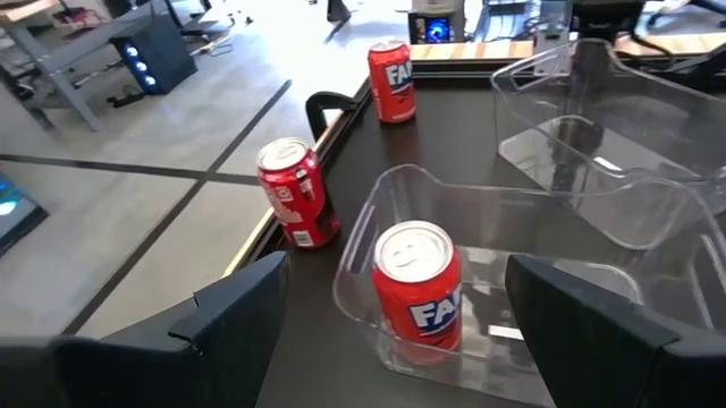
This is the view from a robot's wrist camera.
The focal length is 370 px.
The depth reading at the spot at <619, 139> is 48.9 centimetres.
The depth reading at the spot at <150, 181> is 206.6 centimetres.
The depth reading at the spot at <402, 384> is 31.8 centimetres.
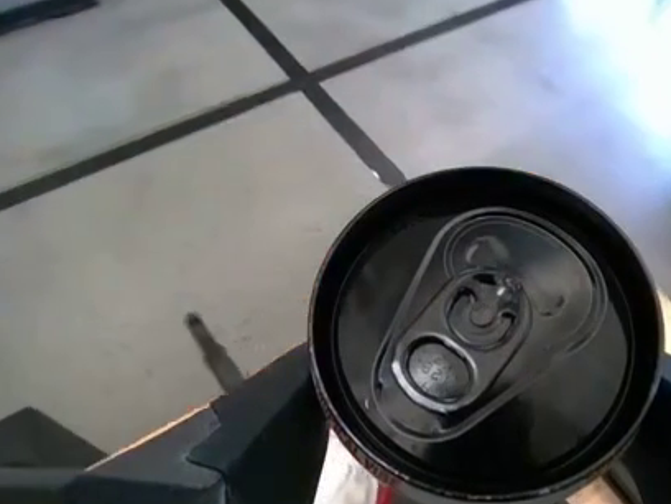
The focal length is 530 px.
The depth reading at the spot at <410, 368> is 8.9 centimetres.
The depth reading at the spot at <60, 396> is 124.6 centimetres.
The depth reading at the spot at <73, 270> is 143.8 centimetres.
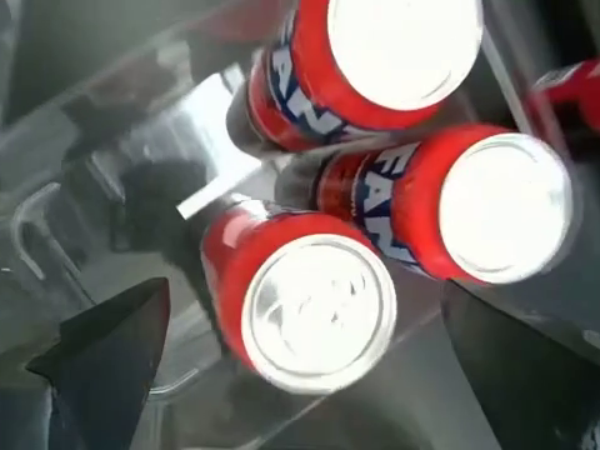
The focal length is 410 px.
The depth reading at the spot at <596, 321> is 35.1 centimetres.
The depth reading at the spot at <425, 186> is 15.4 centimetres.
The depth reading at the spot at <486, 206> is 15.3 centimetres.
